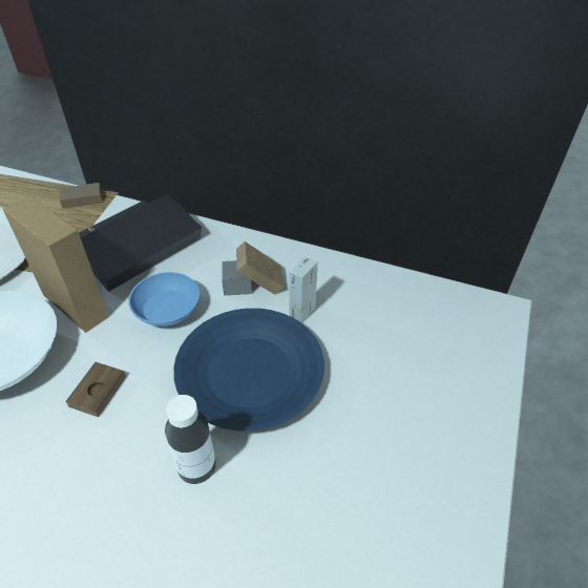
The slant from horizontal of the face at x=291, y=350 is 22 deg.
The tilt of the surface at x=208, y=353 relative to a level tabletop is 22 deg.
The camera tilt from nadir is 44 deg.
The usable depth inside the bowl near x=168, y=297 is 2.3 cm.
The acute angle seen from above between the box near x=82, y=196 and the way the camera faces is 74 deg.
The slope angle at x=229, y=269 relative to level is 0 deg.
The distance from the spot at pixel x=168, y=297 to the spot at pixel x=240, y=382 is 18.8 cm.
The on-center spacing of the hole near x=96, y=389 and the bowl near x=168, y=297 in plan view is 16.0 cm.
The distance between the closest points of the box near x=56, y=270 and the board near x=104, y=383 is 6.7 cm.
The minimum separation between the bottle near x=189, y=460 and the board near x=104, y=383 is 12.1 cm.
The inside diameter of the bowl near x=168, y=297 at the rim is 9.5 cm.
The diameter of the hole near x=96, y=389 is 2.2 cm.
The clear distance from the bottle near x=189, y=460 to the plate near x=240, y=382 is 2.2 cm.
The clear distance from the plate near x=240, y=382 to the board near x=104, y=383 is 6.6 cm.
